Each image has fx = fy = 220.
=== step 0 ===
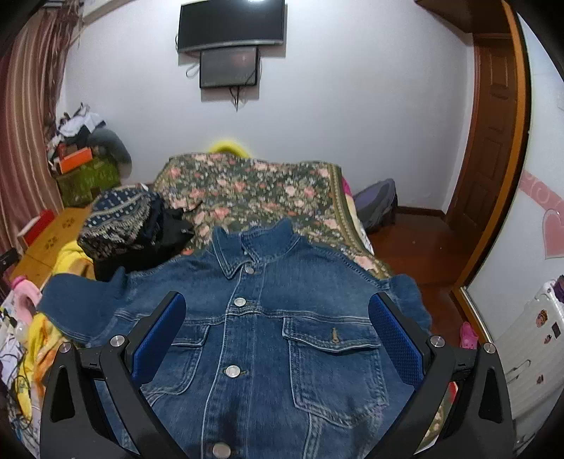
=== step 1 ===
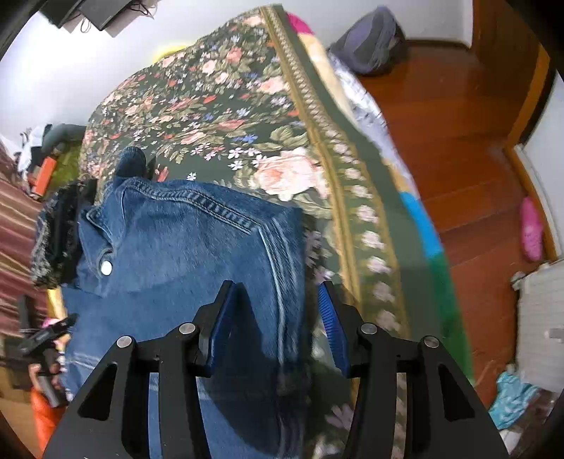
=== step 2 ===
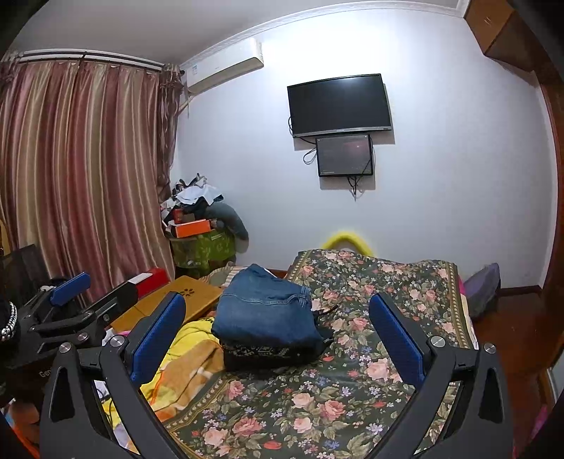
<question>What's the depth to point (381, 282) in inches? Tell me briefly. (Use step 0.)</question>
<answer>The depth is 14.3 inches.</answer>
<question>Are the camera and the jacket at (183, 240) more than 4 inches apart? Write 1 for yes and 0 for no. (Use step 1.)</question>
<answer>1</answer>
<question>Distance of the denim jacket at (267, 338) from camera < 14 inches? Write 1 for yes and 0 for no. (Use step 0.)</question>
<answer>1</answer>
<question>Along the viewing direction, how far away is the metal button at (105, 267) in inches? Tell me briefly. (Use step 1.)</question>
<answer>Looks like 8.1 inches.</answer>
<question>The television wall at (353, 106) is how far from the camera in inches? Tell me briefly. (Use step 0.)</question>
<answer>Roughly 50.9 inches from the viewpoint.</answer>
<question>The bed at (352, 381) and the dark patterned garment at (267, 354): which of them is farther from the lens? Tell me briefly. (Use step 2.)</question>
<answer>It would be the dark patterned garment.</answer>
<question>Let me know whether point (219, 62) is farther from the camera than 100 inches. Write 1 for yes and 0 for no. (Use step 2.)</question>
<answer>0</answer>
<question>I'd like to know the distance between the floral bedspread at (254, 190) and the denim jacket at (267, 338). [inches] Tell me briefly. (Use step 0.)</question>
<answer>Close to 23.4 inches.</answer>
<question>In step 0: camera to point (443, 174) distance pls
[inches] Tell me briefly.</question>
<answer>The depth is 62.1 inches.</answer>
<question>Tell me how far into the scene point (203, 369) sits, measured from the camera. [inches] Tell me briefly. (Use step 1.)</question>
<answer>Close to 2.4 inches.</answer>
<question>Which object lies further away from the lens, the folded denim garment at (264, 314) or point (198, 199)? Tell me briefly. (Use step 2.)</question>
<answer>point (198, 199)</answer>
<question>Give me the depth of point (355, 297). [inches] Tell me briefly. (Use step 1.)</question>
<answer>It's about 4.9 inches away.</answer>
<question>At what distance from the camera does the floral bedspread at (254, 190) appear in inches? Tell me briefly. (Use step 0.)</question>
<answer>29.7 inches, roughly.</answer>
